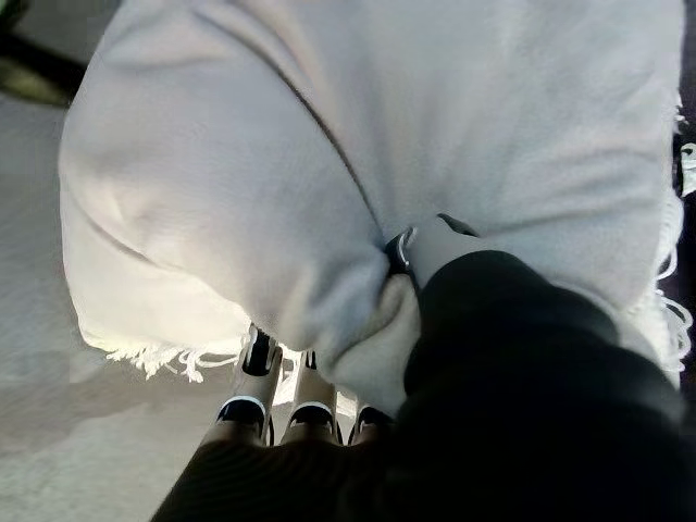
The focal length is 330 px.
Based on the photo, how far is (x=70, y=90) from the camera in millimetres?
392

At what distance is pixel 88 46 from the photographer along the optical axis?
0.43 m

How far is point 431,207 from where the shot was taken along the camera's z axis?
0.09 m

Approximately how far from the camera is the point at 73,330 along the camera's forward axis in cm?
36.4

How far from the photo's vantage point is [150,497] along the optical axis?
0.38 metres
